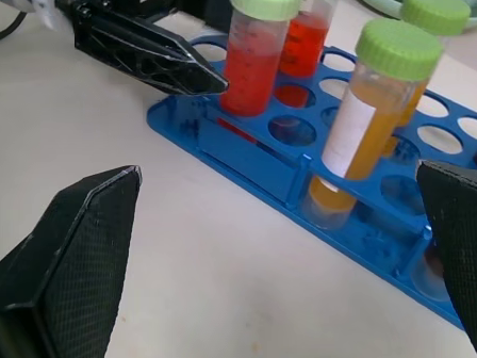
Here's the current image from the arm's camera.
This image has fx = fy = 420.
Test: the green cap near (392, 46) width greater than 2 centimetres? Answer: yes
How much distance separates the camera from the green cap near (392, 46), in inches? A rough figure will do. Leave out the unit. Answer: 7
